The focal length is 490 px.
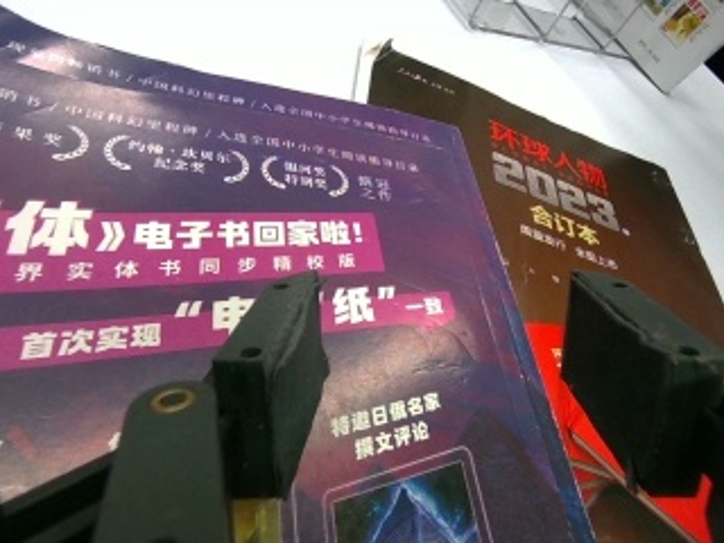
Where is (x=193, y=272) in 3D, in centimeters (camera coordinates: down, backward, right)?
(0.0, -13.3, -4.4)

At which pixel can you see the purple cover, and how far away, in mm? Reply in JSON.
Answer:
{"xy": [152, 261], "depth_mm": 132}

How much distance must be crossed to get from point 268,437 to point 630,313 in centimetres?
6.1

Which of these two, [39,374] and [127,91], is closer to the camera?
[39,374]

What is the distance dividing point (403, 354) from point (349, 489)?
4.1cm

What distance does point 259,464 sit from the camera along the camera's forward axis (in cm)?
7.1

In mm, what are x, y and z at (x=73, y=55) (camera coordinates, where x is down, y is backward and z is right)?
(-72, -171, -95)

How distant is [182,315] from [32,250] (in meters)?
0.037

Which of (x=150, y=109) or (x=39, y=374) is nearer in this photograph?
(x=39, y=374)

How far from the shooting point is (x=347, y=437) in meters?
0.121

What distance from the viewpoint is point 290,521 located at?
0.107 metres

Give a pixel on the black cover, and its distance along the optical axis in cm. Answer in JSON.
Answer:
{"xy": [593, 204], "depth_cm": 25.2}

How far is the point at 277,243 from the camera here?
14.8 centimetres

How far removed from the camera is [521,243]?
210 millimetres

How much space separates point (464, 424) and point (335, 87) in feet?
0.542

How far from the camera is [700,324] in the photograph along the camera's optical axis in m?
0.227

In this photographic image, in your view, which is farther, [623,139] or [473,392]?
[623,139]

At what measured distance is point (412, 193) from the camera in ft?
0.611

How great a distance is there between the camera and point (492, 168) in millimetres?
235
